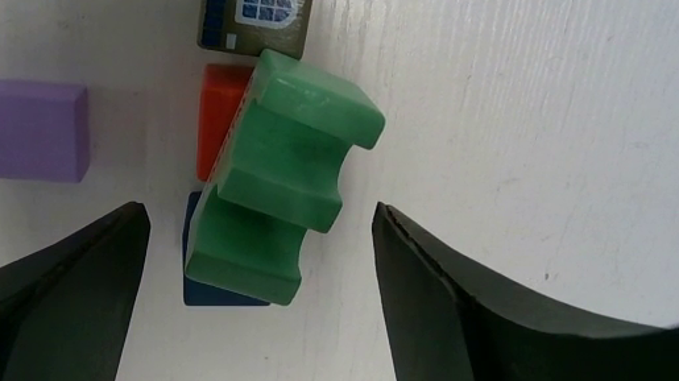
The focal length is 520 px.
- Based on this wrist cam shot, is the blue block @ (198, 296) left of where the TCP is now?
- Yes.
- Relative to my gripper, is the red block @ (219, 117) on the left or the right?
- Left.
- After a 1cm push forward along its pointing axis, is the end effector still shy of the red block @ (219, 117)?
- Yes.
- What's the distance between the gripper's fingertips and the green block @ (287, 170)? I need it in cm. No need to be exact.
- The fingertips are 3cm from the green block @ (287, 170).
